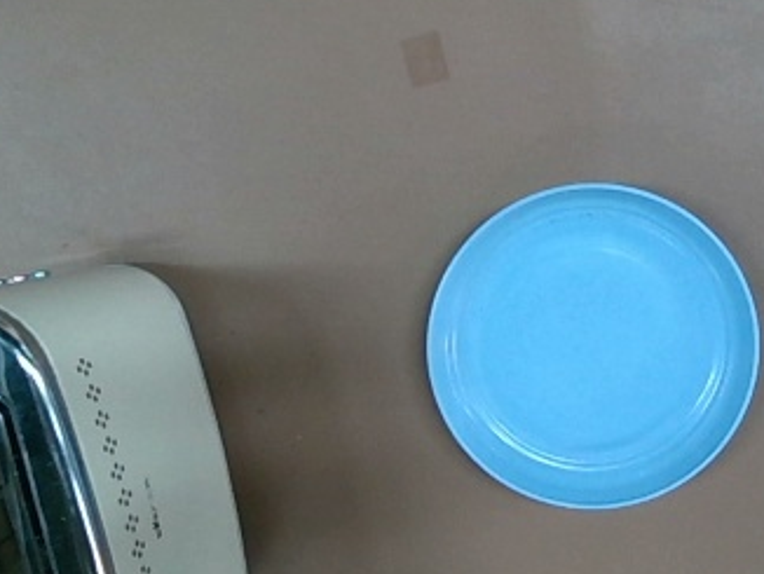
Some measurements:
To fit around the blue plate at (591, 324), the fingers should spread 198 millimeters.
